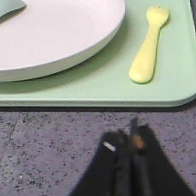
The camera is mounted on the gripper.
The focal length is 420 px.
Guess how far the pale yellow fork at 149,44 is from the lens. Reply in plain English.
=> About 0.430 m from the camera.
Guess how far the spot at pixel 0,91 is from the lens. Reply in plain English.
=> About 0.394 m from the camera.
Guess how far the spot at pixel 56,70 is from the lens. Reply in plain English.
=> About 0.387 m from the camera.
